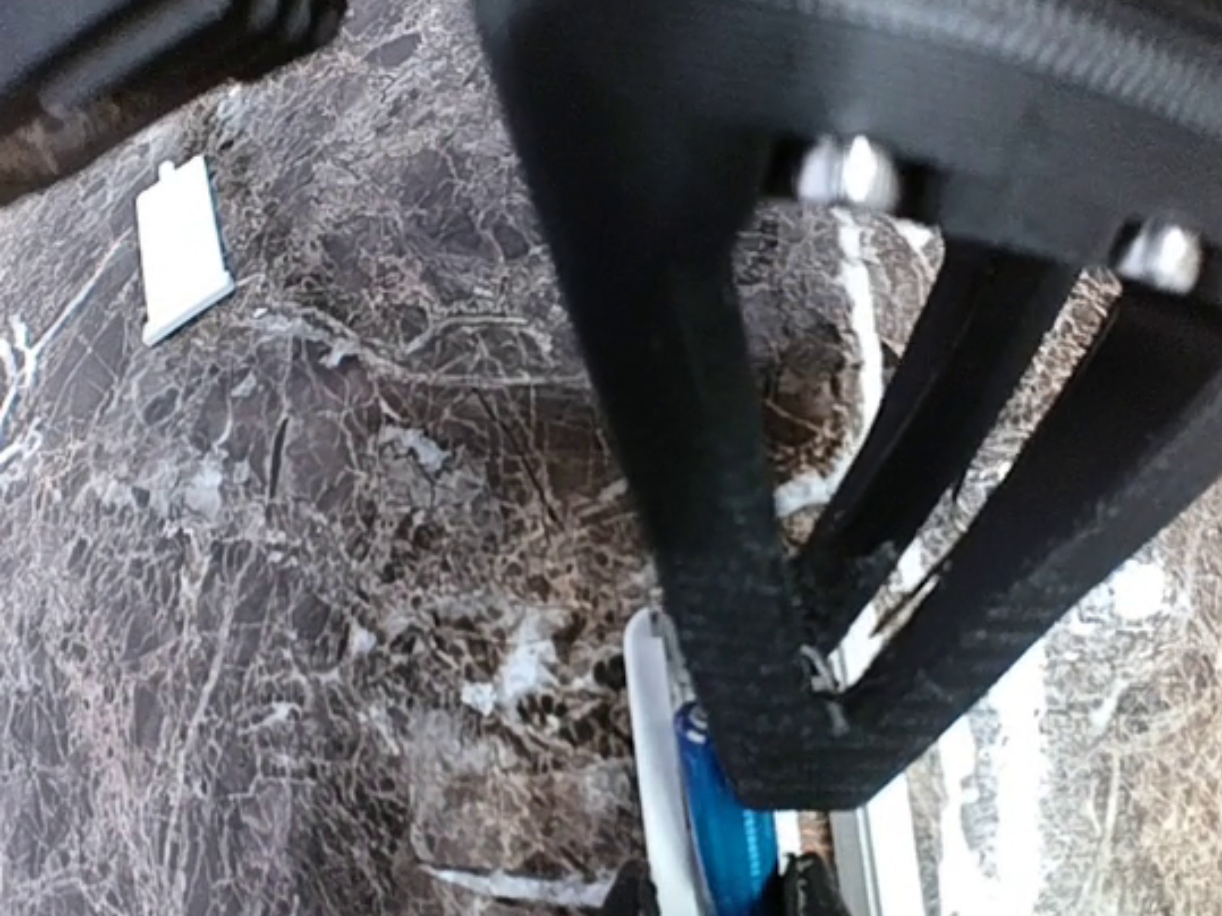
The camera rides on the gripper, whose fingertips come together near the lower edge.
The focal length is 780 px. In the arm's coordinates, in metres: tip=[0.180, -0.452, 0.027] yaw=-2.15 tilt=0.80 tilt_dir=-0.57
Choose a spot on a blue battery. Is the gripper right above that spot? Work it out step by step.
Blue battery: at (737, 853)
Spot straight below the gripper: (726, 872)
Offset right in the picture ≈ 0.001 m
Offset up in the picture ≈ 0.006 m
Picture right, in the arm's axes = (cos(yaw), sin(yaw)) = (cos(-2.15), sin(-2.15)) = (-0.547, -0.837)
Picture up, in the arm's axes = (-sin(yaw), cos(yaw)) = (0.837, -0.547)
Move = offset right · picture right + offset up · picture up = 0.001 · (-0.547, -0.837) + 0.006 · (0.837, -0.547) = (0.004, -0.004) m
New position = tip + move = (0.180, -0.452) + (0.004, -0.004) = (0.184, -0.456) m
Length of the move = √(0.004² + (-0.004)²) = 0.006 m
Lined up (within 0.02 m)? 0.006 < 0.02, so yes
